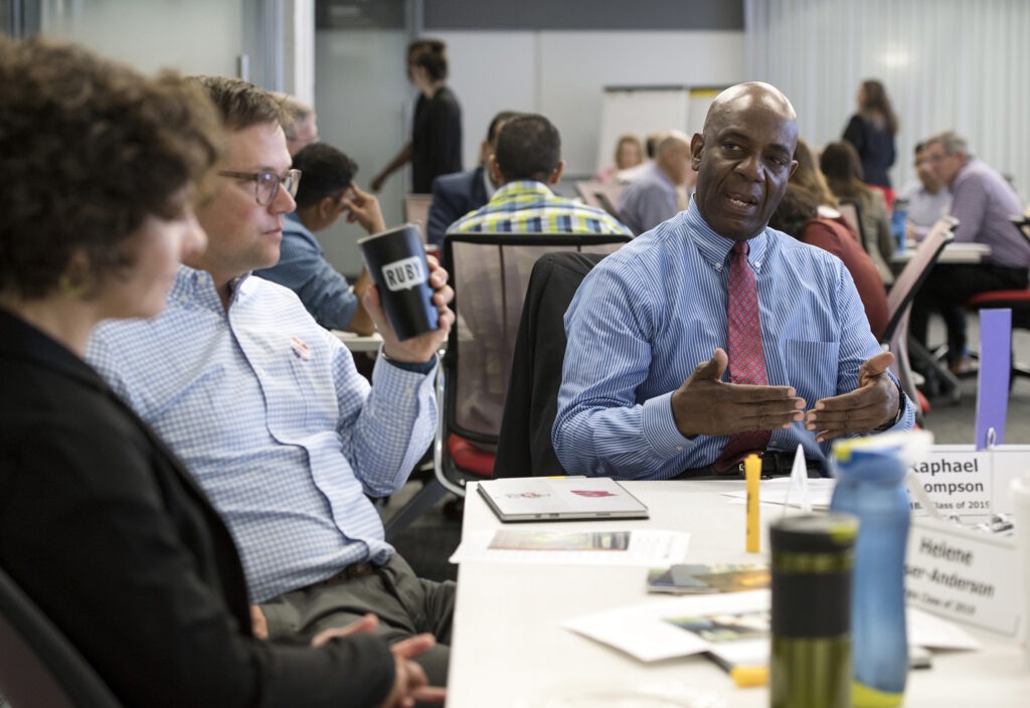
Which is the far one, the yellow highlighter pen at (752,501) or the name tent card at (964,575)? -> The yellow highlighter pen.
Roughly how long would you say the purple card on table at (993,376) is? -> Around 0.7 ft.
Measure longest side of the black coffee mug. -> Around 0.5 ft.
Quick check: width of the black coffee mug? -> Around 0.3 ft.
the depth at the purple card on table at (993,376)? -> Around 9.2 ft.
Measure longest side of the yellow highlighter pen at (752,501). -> Around 0.5 ft.
